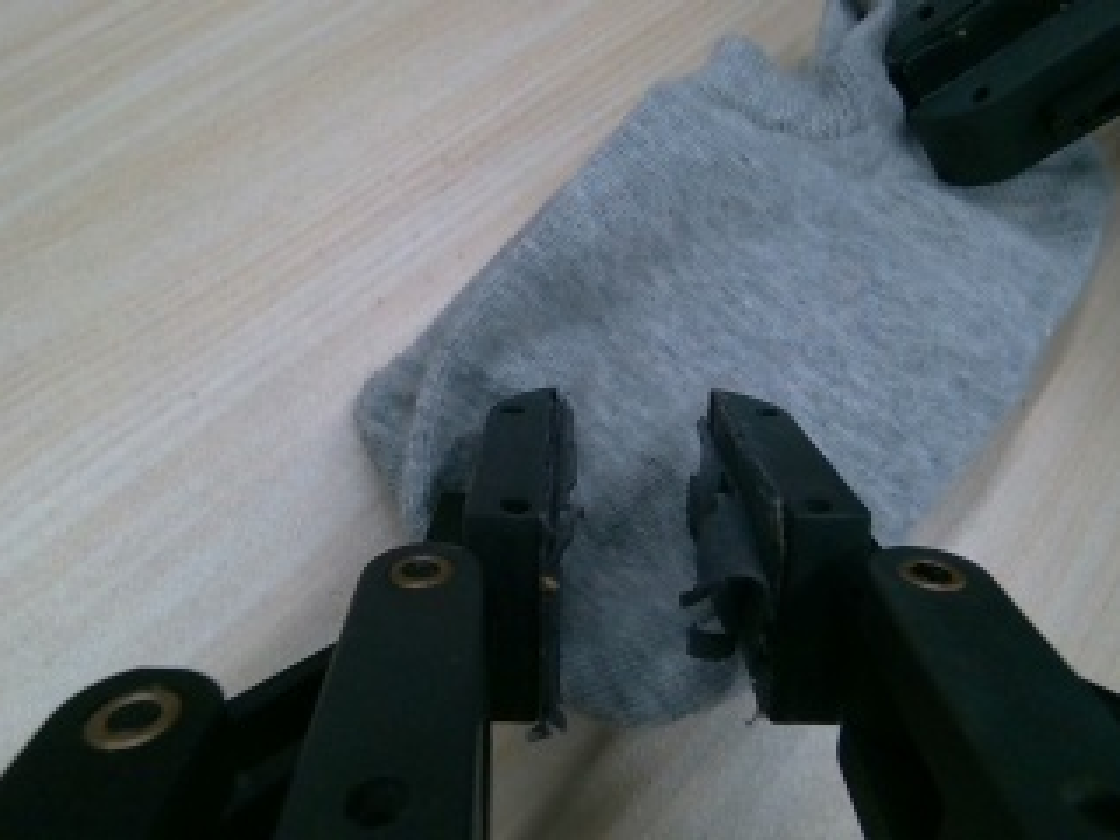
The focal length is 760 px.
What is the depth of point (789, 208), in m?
0.15
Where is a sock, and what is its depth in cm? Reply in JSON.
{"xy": [775, 264], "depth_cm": 14.1}
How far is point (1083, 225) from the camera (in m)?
0.16
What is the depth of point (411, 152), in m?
0.15
